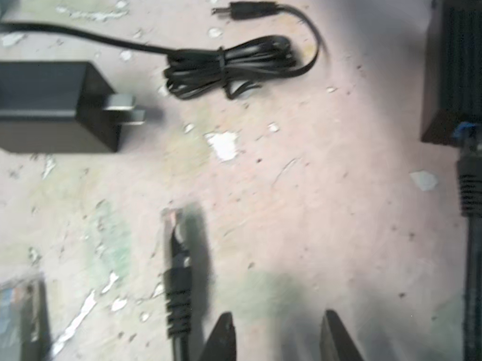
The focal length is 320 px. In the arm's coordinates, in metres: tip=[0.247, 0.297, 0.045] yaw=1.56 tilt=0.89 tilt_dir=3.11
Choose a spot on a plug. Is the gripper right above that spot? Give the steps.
Plug: pixel (46, 106)
Going straight down, the gripper lands at: (268, 322)
Error right in the picture ≈ -0.084 m
Error up in the picture ≈ 0.070 m
Picture right, in the arm's axes = (cos(yaw), sin(yaw)) = (cos(1.56), sin(1.56)) = (0.011, 1.000)
Picture up, in the arm's axes = (-sin(yaw), cos(yaw)) = (-1.000, 0.011)
Move = error right × picture right + error up × picture up = -0.084 × (0.011, 1.000) + 0.070 × (-1.000, 0.011) = (-0.071, -0.083) m
Target = tip + move = (0.247, 0.297) + (-0.071, -0.083) = (0.176, 0.214) m
Distance to move = √((-0.071)² + (-0.083)²) = 0.109 m
Lined up (within 0.02 m)? 0.109 ≥ 0.02, so no
